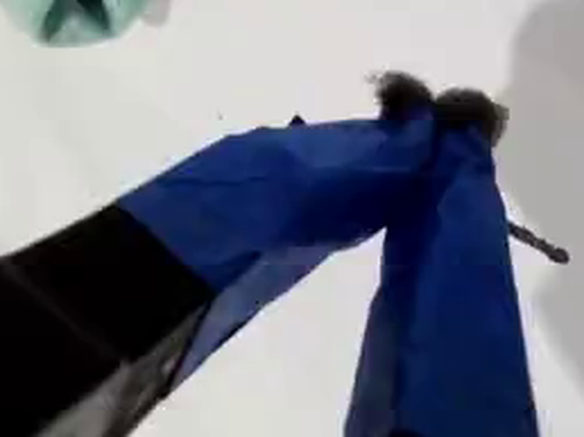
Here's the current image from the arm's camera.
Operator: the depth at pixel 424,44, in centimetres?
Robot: 22.8
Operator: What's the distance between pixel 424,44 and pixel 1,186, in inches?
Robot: 9.7
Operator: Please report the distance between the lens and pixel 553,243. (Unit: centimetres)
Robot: 21.0
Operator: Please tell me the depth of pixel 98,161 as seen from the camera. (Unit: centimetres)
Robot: 35.8
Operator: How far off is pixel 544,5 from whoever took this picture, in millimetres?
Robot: 201
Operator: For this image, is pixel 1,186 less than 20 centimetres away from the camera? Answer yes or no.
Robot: No.
